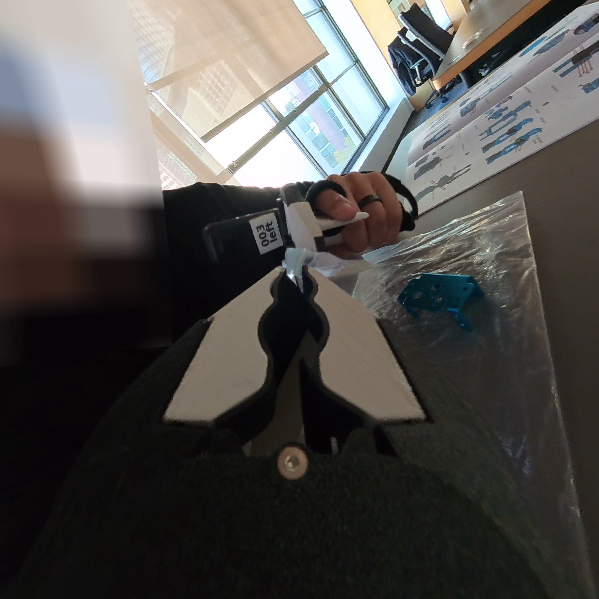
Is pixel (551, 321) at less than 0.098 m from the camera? no
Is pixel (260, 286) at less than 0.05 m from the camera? no
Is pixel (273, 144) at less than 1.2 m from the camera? no
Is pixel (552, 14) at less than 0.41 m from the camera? no
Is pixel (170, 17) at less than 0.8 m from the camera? no
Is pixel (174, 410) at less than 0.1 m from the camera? yes
